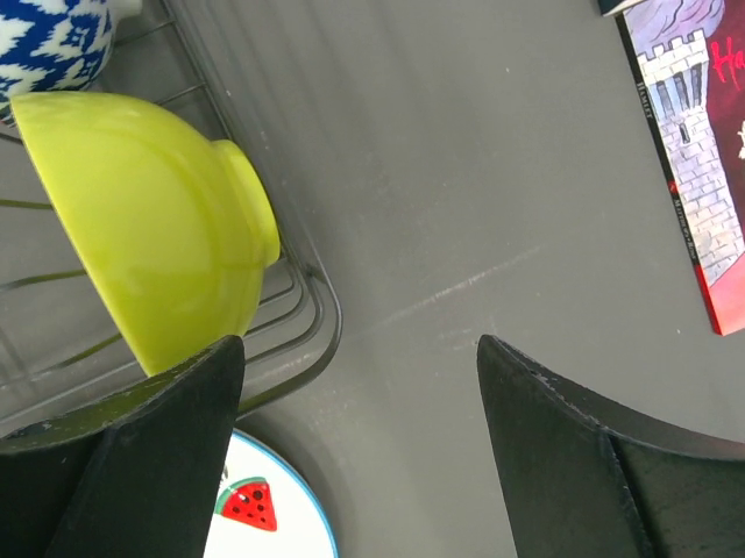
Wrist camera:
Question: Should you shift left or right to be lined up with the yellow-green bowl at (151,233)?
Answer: left

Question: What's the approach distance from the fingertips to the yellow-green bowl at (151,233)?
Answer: 1.5 cm

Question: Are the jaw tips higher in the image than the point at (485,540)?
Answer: yes

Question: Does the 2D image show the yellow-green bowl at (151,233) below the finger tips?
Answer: no

